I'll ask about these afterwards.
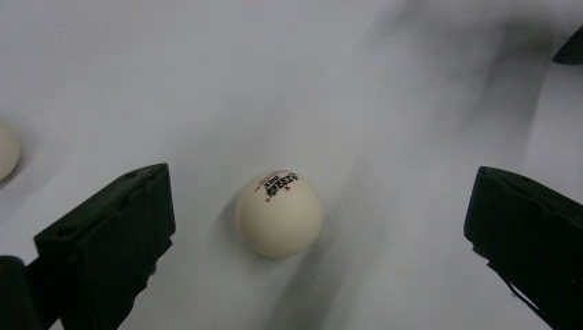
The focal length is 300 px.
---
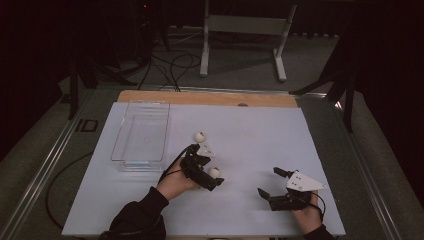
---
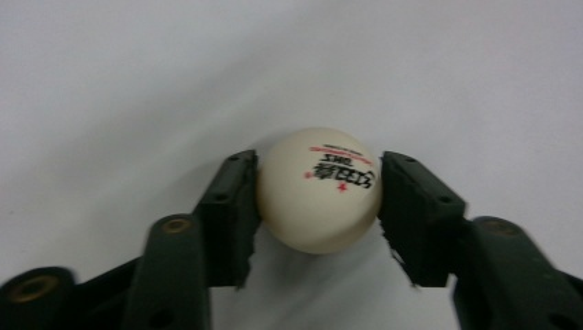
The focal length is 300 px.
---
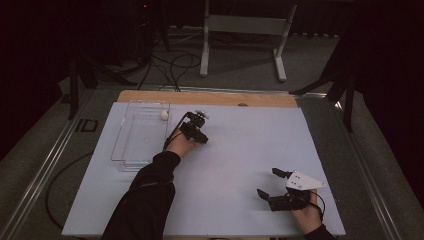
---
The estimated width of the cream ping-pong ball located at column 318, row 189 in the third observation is 3.4 centimeters.
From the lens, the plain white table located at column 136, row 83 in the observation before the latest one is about 11.9 centimeters away.
